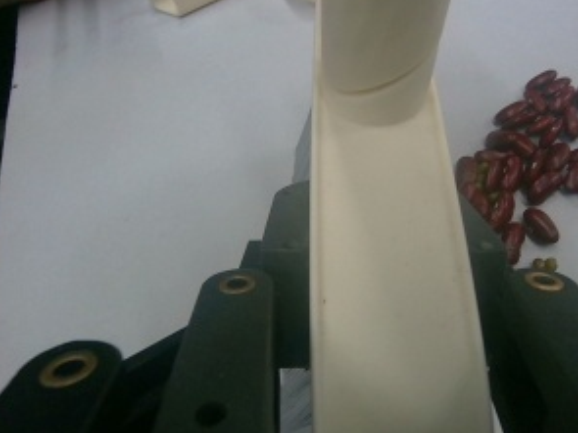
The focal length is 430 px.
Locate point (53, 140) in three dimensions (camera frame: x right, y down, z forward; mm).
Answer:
(-129, -42, 251)

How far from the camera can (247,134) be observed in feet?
0.691

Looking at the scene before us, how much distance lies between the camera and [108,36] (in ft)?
0.979

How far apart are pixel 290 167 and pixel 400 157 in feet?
0.355

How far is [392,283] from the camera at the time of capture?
2.82 inches

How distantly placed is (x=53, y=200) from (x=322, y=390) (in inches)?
7.91

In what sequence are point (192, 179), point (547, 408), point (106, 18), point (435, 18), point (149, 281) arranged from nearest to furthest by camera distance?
point (547, 408)
point (435, 18)
point (149, 281)
point (192, 179)
point (106, 18)

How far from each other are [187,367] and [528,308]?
51 mm

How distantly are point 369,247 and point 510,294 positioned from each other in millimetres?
25

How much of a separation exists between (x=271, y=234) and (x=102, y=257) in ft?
0.428

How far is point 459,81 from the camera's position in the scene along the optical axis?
0.191 m

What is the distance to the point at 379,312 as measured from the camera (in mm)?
69

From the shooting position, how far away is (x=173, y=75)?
255 mm

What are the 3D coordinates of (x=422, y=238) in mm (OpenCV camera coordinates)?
(24, 4, 75)

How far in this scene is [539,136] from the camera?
16.2cm

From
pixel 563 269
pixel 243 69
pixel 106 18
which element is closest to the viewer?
pixel 563 269

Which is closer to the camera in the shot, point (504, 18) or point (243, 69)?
point (504, 18)

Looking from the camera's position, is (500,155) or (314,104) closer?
(314,104)

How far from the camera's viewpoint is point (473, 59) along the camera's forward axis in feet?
0.644

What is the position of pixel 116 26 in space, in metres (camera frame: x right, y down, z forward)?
(-0.116, -0.129, 0.304)

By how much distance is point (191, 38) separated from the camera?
27.2 cm

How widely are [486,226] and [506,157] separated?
0.089 metres
